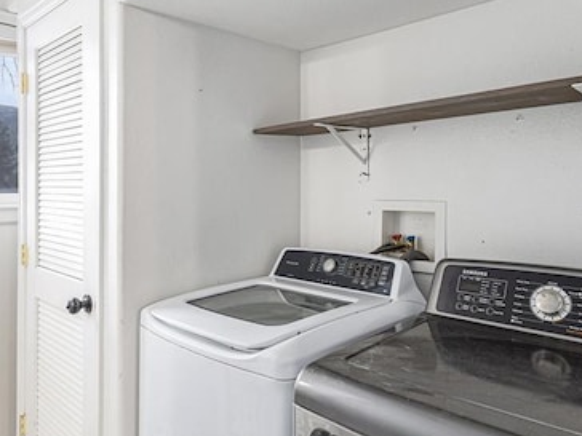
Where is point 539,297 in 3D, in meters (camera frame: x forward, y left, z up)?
(1.17, -0.60, -0.19)

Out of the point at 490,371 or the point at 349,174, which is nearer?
the point at 490,371

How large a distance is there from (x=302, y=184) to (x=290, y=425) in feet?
3.70

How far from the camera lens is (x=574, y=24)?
4.25 feet

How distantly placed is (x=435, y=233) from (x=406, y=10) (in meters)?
0.75

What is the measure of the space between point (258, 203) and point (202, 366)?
2.54 ft

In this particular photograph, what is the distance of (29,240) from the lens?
2146 millimetres

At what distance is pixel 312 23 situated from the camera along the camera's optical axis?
65.2 inches

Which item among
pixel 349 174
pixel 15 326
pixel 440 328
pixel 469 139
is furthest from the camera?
pixel 15 326

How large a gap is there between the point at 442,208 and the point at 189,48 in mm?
1032

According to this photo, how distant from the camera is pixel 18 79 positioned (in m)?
2.22

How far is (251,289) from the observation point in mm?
1704

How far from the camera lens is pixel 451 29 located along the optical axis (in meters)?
1.54

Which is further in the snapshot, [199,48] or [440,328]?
[199,48]

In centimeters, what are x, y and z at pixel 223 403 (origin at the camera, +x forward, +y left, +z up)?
(120, 17, -45)

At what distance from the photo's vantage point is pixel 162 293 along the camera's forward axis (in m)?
1.62

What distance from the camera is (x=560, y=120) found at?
1.32 m

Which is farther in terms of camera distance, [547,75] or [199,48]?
[199,48]

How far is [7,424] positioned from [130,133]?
186 centimetres

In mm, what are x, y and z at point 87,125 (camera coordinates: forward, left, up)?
(1647, 706, 324)

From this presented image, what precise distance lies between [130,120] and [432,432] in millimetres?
1215

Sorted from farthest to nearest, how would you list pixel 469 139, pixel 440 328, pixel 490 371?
pixel 469 139 → pixel 440 328 → pixel 490 371

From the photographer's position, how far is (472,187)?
1.52m
